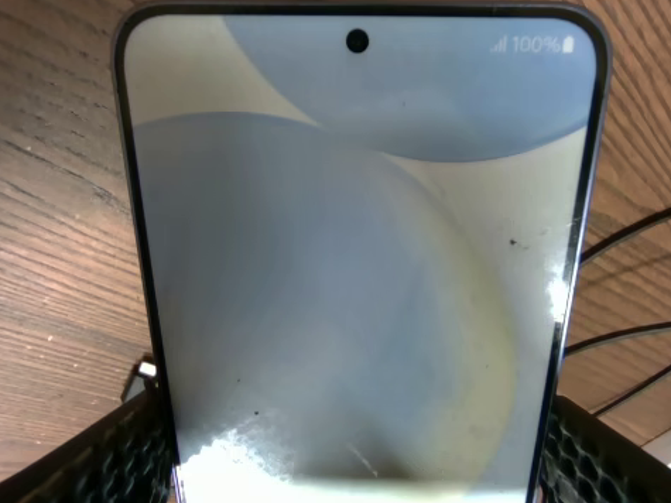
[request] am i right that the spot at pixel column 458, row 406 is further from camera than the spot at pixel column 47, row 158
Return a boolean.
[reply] False
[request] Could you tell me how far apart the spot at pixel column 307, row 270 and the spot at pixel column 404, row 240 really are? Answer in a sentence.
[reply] Measured in 3D, the distance from the spot at pixel column 307, row 270 to the spot at pixel column 404, row 240 is 0.7 inches.
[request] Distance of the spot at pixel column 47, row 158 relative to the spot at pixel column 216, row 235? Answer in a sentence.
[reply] A straight line from the spot at pixel column 216, row 235 to the spot at pixel column 47, row 158 would be 4.1 inches long.
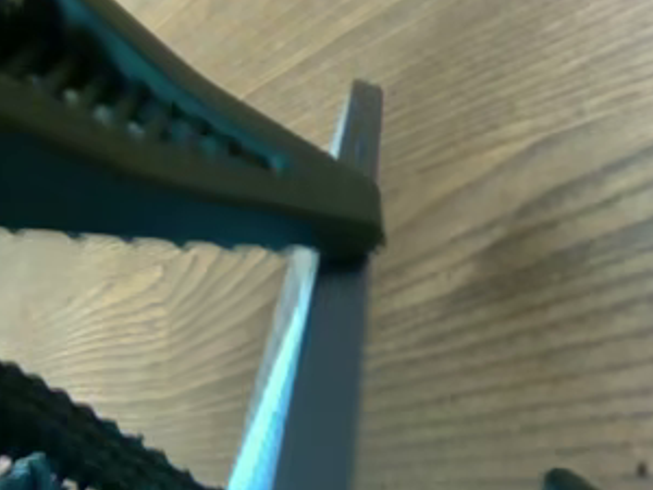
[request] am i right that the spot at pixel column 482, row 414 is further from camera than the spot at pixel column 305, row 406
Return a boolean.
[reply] True
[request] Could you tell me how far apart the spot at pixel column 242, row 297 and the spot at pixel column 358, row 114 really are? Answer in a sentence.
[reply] Measured in 3D, the distance from the spot at pixel column 242, row 297 to the spot at pixel column 358, row 114 is 8.4 inches.
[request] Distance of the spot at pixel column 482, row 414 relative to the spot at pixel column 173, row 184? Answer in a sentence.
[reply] A straight line from the spot at pixel column 173, row 184 to the spot at pixel column 482, row 414 would be 6.5 inches long.
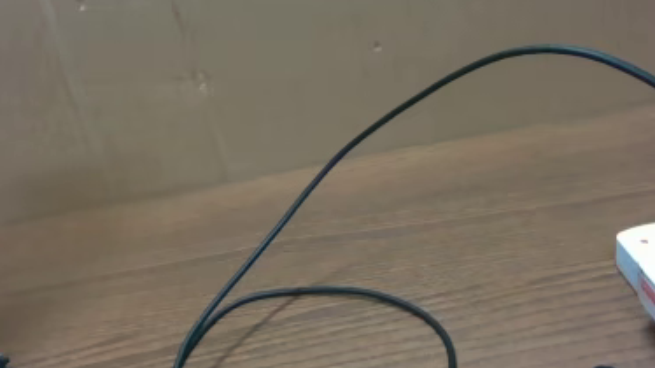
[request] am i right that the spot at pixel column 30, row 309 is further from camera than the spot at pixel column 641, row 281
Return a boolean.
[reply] True
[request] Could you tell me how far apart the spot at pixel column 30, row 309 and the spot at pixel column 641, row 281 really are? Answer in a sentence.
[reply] Measured in 3D, the distance from the spot at pixel column 30, row 309 to the spot at pixel column 641, row 281 is 18.9 inches.
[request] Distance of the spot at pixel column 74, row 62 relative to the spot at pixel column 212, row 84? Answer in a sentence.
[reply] A straight line from the spot at pixel column 212, row 84 to the spot at pixel column 74, row 62 would be 6.1 inches long.
